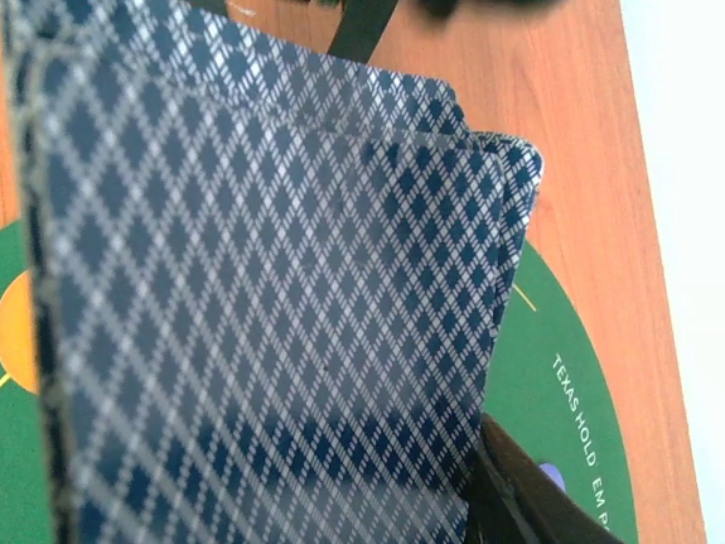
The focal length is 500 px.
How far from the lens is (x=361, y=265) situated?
0.205 ft

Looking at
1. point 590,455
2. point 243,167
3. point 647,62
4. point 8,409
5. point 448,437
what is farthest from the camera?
point 647,62

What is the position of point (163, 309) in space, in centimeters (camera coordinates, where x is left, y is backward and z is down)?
(2.0, -4.9, 0.4)

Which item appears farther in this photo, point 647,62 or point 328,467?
point 647,62

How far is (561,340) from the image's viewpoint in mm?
348

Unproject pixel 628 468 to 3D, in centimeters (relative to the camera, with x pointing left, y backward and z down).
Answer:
(-20.6, -38.5, 15.2)

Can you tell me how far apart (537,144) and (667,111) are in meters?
0.217

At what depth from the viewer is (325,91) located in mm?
64

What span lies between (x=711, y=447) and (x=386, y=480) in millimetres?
528

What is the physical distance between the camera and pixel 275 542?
6.4cm

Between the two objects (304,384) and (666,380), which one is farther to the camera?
(666,380)

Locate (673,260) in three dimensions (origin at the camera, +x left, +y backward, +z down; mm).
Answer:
(-305, -484, -11)

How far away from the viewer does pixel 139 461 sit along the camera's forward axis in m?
0.049

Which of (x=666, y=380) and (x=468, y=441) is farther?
(x=666, y=380)

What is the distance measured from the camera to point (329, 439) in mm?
65

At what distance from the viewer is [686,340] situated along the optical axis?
18.83 inches

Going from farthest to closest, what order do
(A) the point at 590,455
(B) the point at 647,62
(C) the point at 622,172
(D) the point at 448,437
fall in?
(B) the point at 647,62, (C) the point at 622,172, (A) the point at 590,455, (D) the point at 448,437

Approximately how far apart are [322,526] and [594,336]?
1.192 ft

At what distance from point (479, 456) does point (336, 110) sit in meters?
0.056

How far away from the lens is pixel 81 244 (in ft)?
0.140

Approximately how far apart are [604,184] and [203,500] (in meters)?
0.445

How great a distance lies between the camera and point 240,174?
5.1cm
